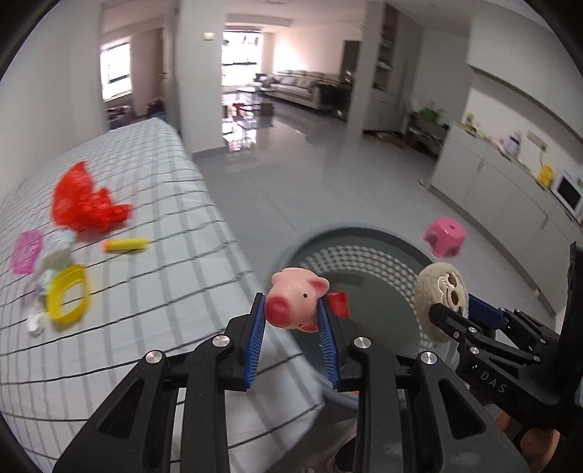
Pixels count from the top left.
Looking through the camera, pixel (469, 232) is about 1.62 m away.
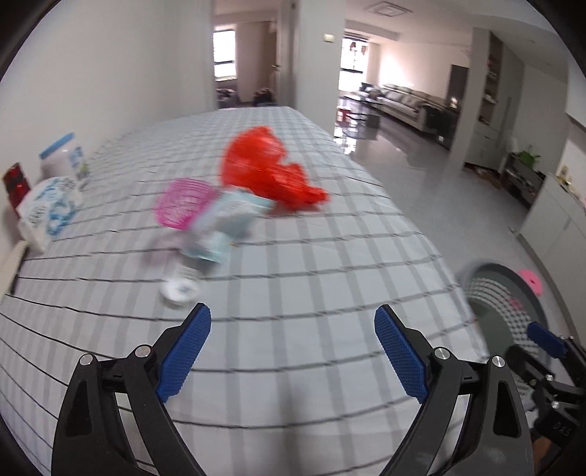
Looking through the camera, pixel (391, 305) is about 0.20 m away.
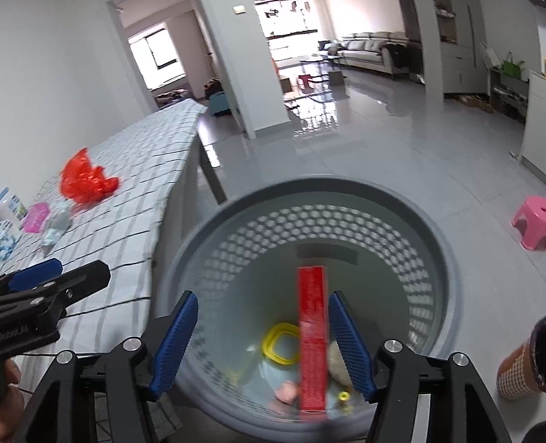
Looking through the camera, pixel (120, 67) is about 1.58 m away.
